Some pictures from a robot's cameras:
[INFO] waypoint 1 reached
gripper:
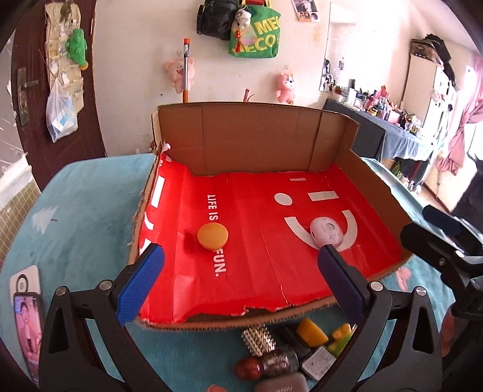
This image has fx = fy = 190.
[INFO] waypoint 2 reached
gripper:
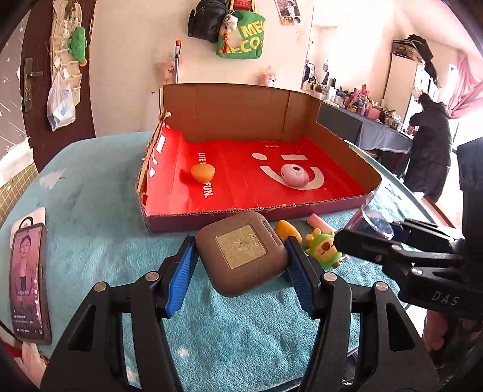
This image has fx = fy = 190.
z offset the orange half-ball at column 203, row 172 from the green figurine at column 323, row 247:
0.103 m
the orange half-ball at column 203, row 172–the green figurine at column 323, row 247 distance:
0.201 m
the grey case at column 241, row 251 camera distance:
0.102 m
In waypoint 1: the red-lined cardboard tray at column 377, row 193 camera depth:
0.257 m
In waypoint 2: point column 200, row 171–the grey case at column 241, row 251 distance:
0.204 m
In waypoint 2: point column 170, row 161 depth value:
0.290 m
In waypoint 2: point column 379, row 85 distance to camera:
1.523 m
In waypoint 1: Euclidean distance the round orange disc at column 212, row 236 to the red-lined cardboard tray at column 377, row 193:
0.278 m
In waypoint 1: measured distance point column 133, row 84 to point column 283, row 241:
1.341 m
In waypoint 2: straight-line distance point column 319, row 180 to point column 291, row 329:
0.280 m
